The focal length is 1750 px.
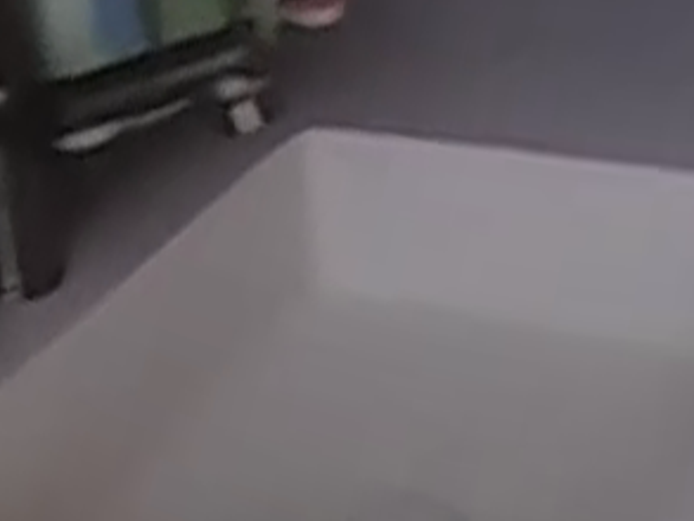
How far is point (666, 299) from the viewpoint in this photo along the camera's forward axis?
1.099 m

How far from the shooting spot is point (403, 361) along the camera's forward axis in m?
1.160

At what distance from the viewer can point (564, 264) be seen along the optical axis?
1081mm

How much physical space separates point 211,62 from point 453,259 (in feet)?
0.973

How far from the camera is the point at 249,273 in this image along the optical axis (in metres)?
1.130

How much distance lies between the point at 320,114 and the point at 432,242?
11.3 centimetres

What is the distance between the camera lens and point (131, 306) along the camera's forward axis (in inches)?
45.36

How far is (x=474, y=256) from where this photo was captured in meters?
1.081

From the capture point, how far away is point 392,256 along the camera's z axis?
1095 millimetres

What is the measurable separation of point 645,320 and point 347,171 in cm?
20.9

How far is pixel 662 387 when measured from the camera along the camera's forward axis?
1.120 meters

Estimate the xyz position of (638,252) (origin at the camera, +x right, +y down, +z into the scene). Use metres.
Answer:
(0.172, -0.005, 1.063)

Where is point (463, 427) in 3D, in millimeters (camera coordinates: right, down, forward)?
(78, 113, 1192)

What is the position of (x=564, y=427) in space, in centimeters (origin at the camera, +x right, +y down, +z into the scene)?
(13.8, 10.7, 113.6)

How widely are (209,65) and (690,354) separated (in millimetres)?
438

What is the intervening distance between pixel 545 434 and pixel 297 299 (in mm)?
179

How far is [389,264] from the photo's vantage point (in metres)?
1.102
